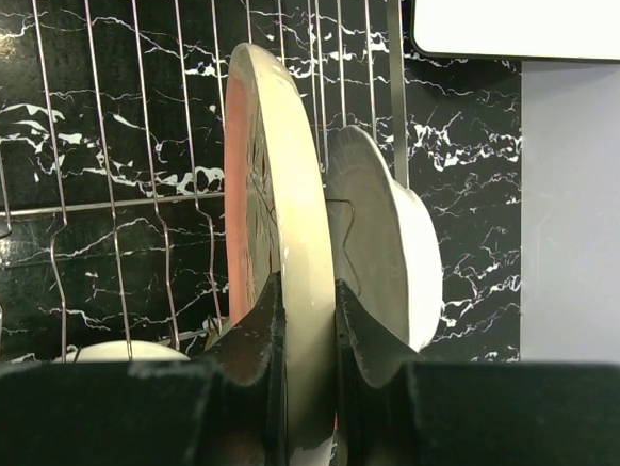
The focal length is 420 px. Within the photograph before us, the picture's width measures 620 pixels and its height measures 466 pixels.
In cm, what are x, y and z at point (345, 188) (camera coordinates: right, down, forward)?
(2.9, -3.6, 33.7)

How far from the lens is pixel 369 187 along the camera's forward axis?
287 millimetres

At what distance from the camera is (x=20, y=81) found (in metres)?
0.278

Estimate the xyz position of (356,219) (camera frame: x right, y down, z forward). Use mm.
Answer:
(37, -11, 330)

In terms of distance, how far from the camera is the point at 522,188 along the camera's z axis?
65.0 centimetres

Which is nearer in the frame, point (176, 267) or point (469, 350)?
point (176, 267)

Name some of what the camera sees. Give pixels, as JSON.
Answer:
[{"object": "rack wires", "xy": [109, 181]}]

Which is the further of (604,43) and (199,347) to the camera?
(604,43)

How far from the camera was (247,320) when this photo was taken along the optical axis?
3.94 inches

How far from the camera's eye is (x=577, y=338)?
61.0 cm

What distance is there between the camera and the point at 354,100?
0.441 meters

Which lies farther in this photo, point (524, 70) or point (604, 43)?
point (524, 70)

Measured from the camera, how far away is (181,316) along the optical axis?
352 millimetres

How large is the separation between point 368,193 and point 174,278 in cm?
17.4

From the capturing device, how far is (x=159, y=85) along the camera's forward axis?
12.91 inches

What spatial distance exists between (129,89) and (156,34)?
0.160ft

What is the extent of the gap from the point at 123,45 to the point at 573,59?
0.501m

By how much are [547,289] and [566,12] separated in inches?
15.36
